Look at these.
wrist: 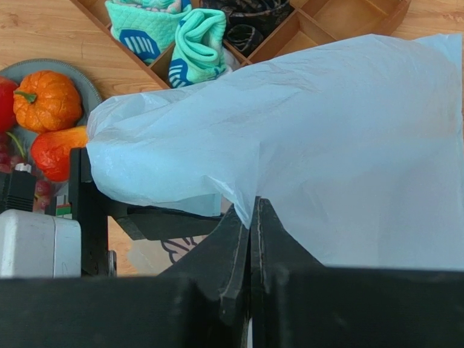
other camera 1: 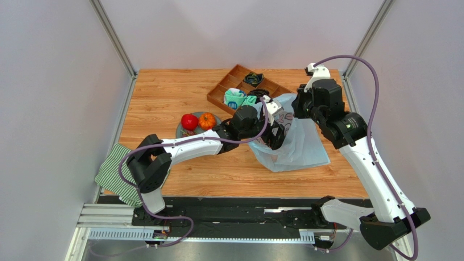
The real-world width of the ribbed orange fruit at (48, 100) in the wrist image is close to 8 cm.
